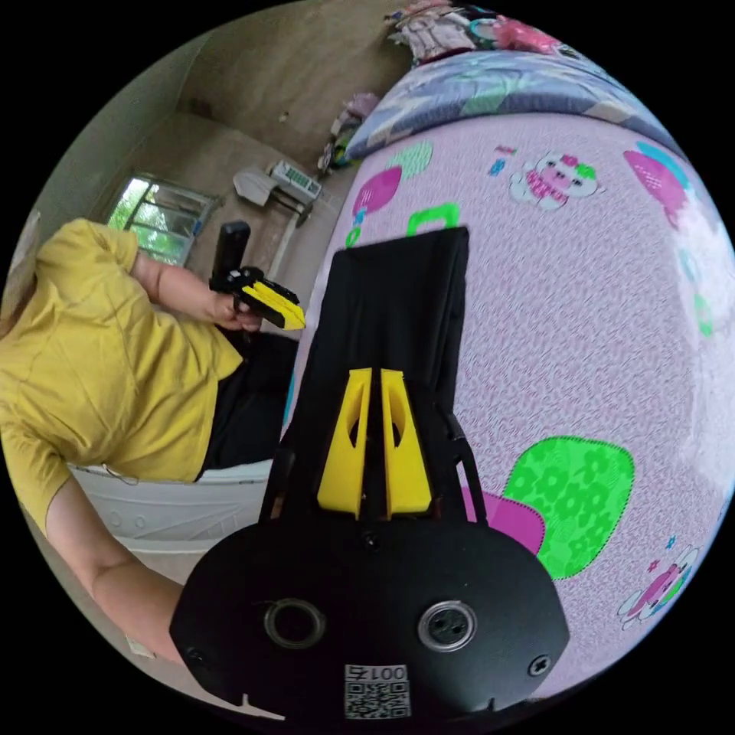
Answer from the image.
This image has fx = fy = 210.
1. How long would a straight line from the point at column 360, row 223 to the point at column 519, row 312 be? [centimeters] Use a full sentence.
The distance of the point at column 360, row 223 from the point at column 519, row 312 is about 46.3 cm.
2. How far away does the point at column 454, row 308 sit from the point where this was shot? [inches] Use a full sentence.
The camera is separated from the point at column 454, row 308 by 11.3 in.
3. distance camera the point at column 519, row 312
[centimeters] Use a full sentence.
The point at column 519, row 312 appears at a camera distance of 23.8 cm.
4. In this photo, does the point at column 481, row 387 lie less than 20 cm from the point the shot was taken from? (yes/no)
No
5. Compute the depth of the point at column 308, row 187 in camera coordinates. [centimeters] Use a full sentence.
Along the camera's viewing axis, the point at column 308, row 187 is 232.2 cm out.
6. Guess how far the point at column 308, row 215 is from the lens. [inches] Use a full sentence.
The camera is separated from the point at column 308, row 215 by 99.1 in.
